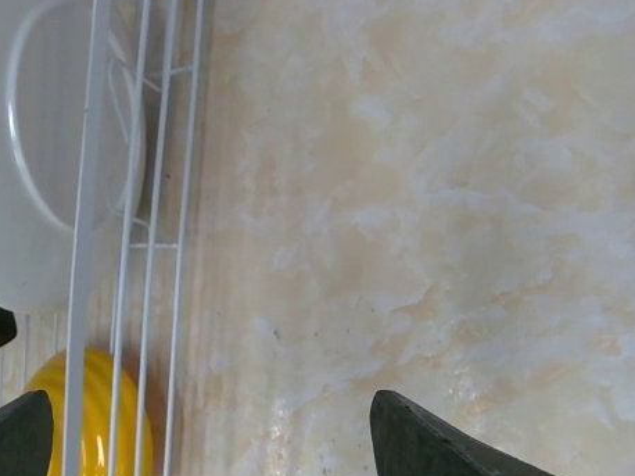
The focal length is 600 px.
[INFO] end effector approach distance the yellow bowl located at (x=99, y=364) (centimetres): 14
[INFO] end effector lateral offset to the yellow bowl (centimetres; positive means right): -8
